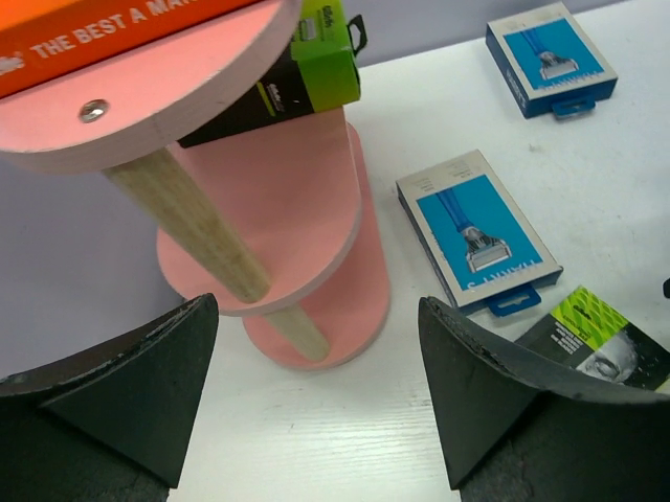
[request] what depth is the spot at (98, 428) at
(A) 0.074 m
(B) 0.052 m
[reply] A
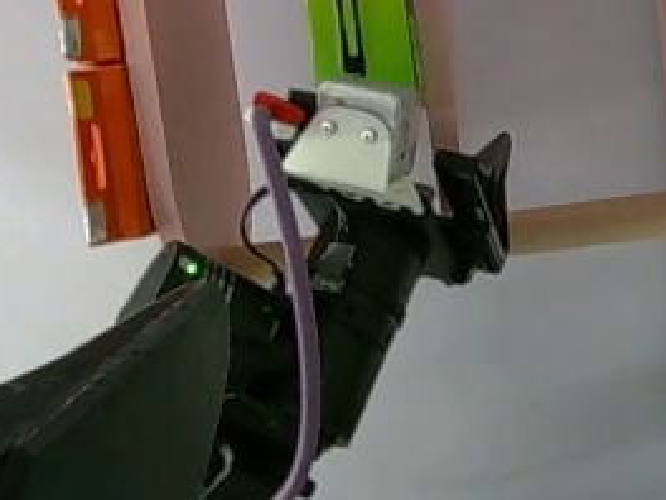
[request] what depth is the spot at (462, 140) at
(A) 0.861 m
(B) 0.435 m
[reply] A
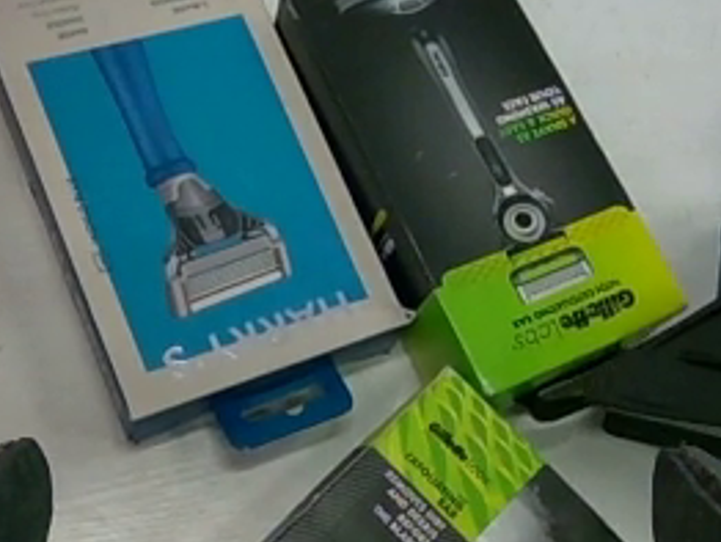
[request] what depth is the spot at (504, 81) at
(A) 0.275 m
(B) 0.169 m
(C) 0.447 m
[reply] C
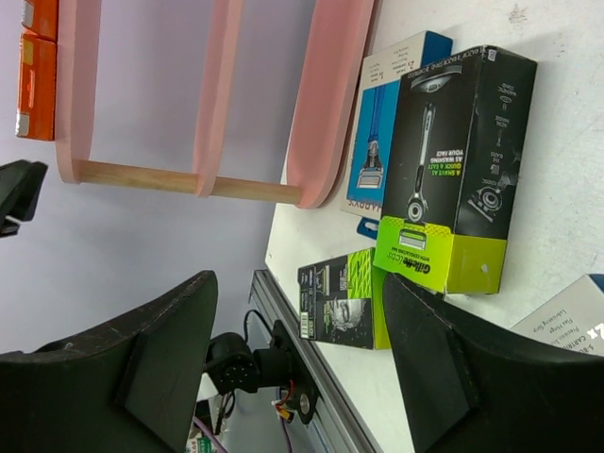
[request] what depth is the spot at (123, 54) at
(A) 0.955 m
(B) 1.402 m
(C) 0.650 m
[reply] C
